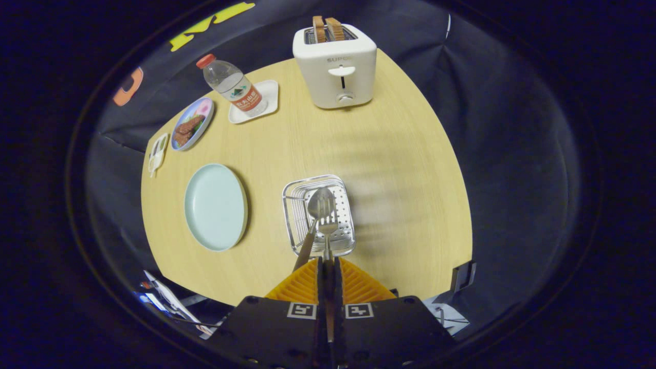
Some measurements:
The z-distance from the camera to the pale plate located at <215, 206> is 0.304 m.
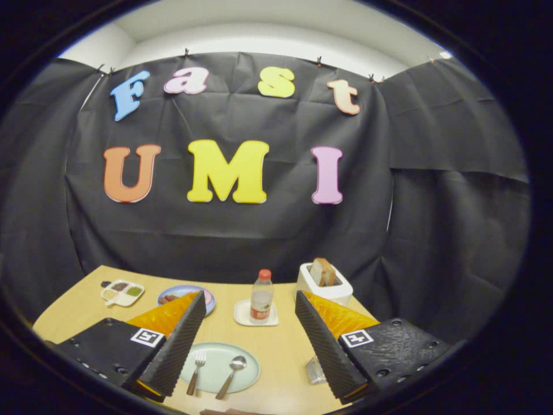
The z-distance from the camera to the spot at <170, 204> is 0.721 m.
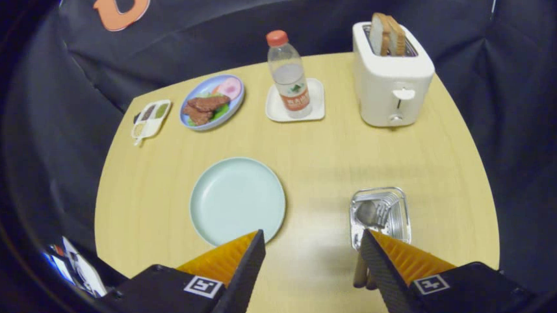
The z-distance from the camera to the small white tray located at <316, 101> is 0.469 m.
